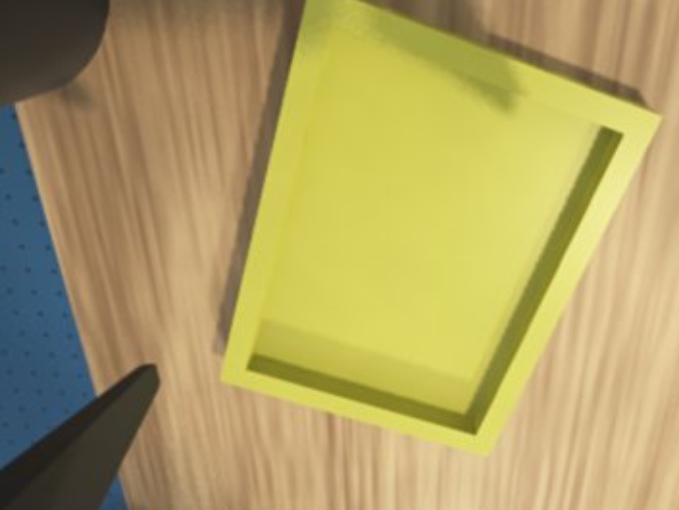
> From the camera, how far is the spot at [512, 372]?
(1) 19.7 cm (2) 86.6 cm (3) 41.3 cm
(1) 19.7 cm
> I'd like the distance from the camera to the spot at [139, 47].
(1) 18.6 cm (2) 9.1 cm
(1) 18.6 cm
> Give the depth of the tray at [422, 222] relative to the camera.
(1) 19.0 cm (2) 8.7 cm (3) 1.8 cm (4) 3.9 cm
(1) 19.0 cm
> What depth does the camera see the spot at [383, 407] at?
(1) 21.1 cm (2) 9.8 cm
(1) 21.1 cm
> What's the depth of the spot at [322, 349] in this frame?
(1) 10.6 cm (2) 21.4 cm
(2) 21.4 cm
> Is the spot at [464, 14] at less than 40 cm from the camera?
(1) No (2) Yes
(2) Yes
> How far from the camera would you say the spot at [306, 220] is?
(1) 28.4 cm (2) 9.3 cm (3) 19.6 cm (4) 13.5 cm
(3) 19.6 cm
